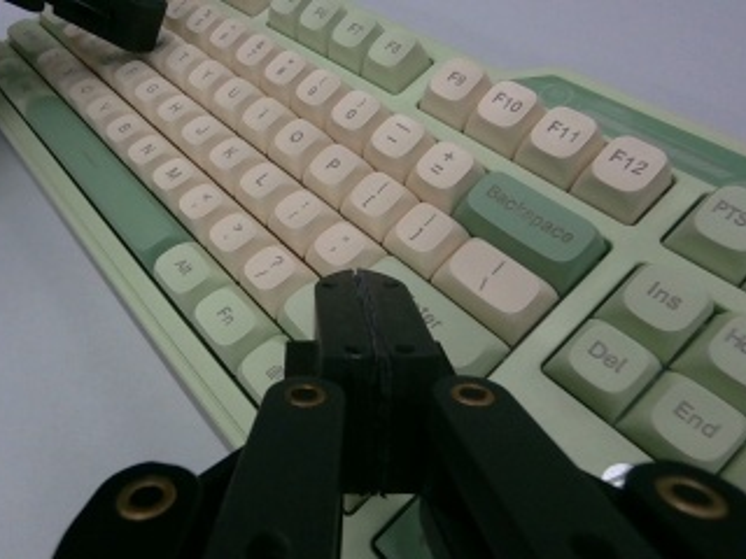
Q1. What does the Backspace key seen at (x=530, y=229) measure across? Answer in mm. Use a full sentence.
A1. The width of the Backspace key seen at (x=530, y=229) is 18 mm.

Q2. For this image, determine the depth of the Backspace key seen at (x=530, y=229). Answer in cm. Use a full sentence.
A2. The Backspace key seen at (x=530, y=229) sits 13.0 cm from the camera.

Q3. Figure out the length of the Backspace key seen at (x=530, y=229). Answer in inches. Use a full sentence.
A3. The overall length of the Backspace key seen at (x=530, y=229) works out to 1.4 in.

